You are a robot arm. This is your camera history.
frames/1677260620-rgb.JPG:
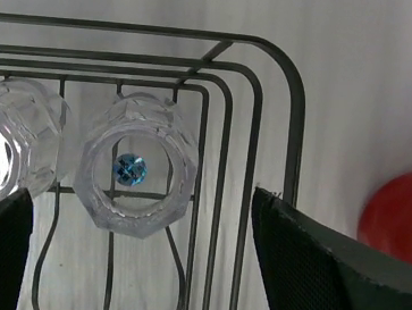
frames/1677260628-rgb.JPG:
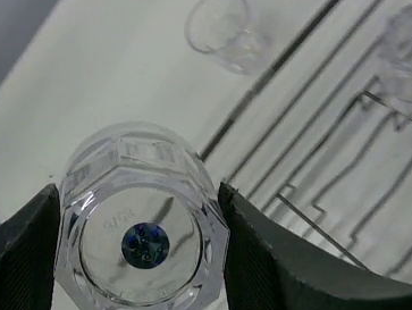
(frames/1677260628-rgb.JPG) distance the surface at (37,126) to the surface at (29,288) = 53 cm.
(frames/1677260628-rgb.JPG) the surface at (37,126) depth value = 59 cm.
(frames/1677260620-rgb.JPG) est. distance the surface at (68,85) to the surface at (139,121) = 10 cm.
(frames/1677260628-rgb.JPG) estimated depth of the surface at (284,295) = 8 cm.
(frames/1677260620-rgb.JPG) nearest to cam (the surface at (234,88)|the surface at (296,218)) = The surface at (296,218).
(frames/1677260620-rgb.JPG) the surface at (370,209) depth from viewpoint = 28 cm.
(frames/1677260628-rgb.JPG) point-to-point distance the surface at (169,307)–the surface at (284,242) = 5 cm.
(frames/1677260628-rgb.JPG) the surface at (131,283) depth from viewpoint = 13 cm.
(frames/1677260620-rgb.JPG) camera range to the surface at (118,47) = 25 cm.
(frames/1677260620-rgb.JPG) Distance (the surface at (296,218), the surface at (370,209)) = 18 cm.
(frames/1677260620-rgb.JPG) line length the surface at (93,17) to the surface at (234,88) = 9 cm.
